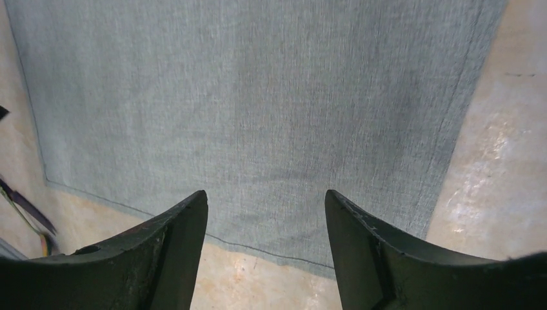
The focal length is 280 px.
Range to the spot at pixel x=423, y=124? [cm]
Roughly 16.9 centimeters.
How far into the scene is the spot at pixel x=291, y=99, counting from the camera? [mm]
Roughly 203 millimeters.
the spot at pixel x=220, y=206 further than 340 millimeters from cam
No.
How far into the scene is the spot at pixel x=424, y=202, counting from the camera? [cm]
Roughly 18.1 centimeters.
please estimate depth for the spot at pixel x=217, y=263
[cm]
Roughly 28.4 centimeters.
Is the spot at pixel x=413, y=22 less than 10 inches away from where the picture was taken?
Yes.
